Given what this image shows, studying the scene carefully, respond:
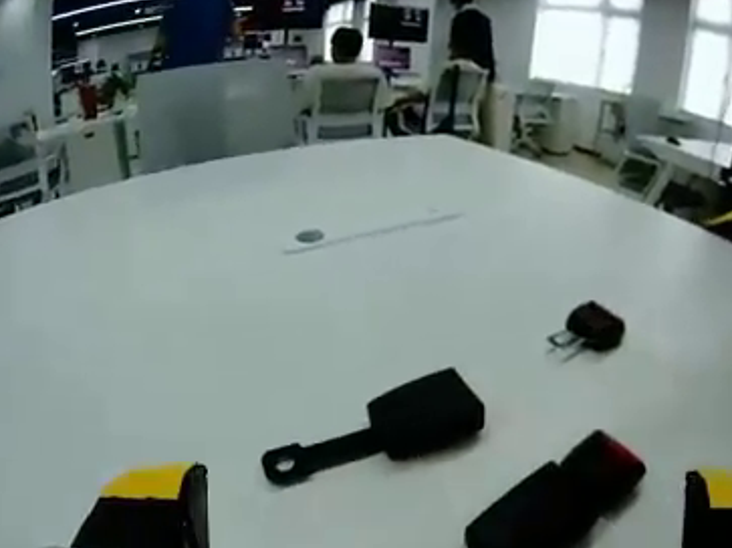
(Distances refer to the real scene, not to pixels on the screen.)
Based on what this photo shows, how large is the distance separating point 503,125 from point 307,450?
13.210ft

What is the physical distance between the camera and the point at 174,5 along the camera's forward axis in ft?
7.368

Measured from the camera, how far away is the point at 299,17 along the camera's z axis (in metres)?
3.243

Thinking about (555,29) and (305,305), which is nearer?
(305,305)

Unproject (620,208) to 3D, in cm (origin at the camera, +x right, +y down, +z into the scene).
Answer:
(50.3, -13.3, 73.8)

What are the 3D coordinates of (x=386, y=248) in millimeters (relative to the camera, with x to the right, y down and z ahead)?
(27, -33, 566)

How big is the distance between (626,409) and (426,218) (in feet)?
1.433

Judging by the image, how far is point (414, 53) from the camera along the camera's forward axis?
4154mm

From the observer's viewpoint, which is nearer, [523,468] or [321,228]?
[523,468]

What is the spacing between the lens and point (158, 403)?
0.320m

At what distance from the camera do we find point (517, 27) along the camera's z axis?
487.2cm

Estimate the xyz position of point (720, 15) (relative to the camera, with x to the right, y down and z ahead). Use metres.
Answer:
(3.238, -2.538, 2.431)

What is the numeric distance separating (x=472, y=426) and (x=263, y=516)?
16.1cm

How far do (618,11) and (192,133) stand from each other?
475.0 centimetres

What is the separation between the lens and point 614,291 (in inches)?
18.16

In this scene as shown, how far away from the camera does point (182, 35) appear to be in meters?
2.302

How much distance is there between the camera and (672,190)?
2.017m

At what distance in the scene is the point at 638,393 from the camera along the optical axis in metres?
0.308

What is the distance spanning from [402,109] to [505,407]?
3.260m

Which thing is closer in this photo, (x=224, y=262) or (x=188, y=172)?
(x=224, y=262)

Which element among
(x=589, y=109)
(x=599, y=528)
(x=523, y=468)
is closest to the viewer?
(x=599, y=528)

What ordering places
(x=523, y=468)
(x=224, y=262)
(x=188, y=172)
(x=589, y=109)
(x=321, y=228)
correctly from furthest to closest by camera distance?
(x=589, y=109) > (x=188, y=172) > (x=321, y=228) > (x=224, y=262) > (x=523, y=468)

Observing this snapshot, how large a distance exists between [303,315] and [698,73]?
4525mm
